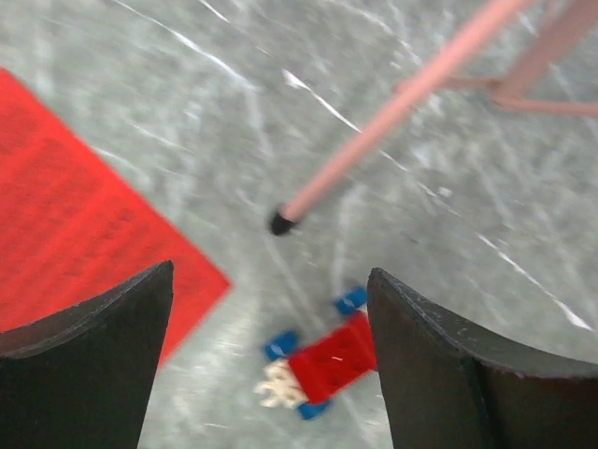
From where this photo was taken, how far away is pixel (293,387)? A rough figure will do. Reply in plain English. Answer: It's about 279 mm away.
How much distance lies between pixel (239,57) and pixel (68,379), point to point? A rough figure will do. Reply in plain English. Answer: The distance is about 339 mm.
How far back from the lens is pixel (68,379)? A rough figure will do. Reply in plain English. Answer: Approximately 77 mm.
Tell me how far into the scene pixel (344,240) sits, measured from the camera. A rough figure will do. Reply in plain English. Answer: About 331 mm.
the depth at pixel (477,151)? A rough figure will do. Reply in plain English. Answer: Pixel (477,151) sits about 344 mm away.
Pixel (239,57) is how far from the camera? A rough figure will do. Reply in plain English. Answer: The camera is 363 mm from pixel (239,57).
What depth does the camera see pixel (340,254) at? A rough figure will do. Reply in plain English. Answer: The camera is 328 mm from pixel (340,254).
